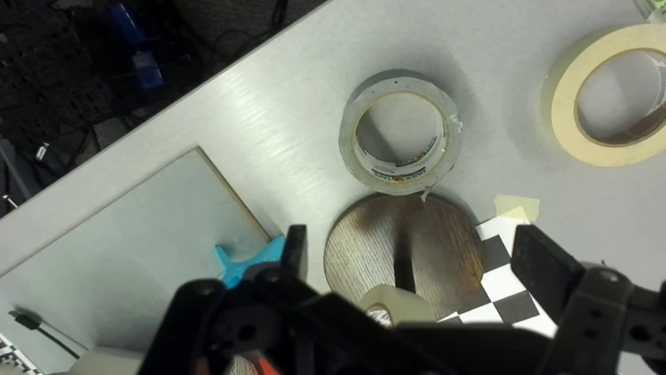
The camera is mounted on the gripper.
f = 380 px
> Compute the depth of the tape at 403,304 in camera coordinates. Tell me briefly.
The depth of the tape at 403,304 is 10.7 in.
> Now find how far the tape at 403,304 is from the surface at 140,170. Answer in a sentence.
The Euclidean distance from the surface at 140,170 to the tape at 403,304 measures 12.4 in.
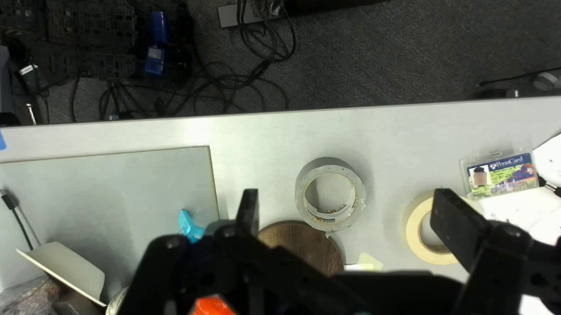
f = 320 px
> Compute the depth of the grey duct tape roll at 359,197 in camera coordinates. Answer in a sentence.
The depth of the grey duct tape roll at 359,197 is 18.5 in.
> Now find how far the surface at 90,90 is from the grey duct tape roll at 359,197. Answer in a sentence.
The Euclidean distance from the grey duct tape roll at 359,197 to the surface at 90,90 measures 49.9 in.
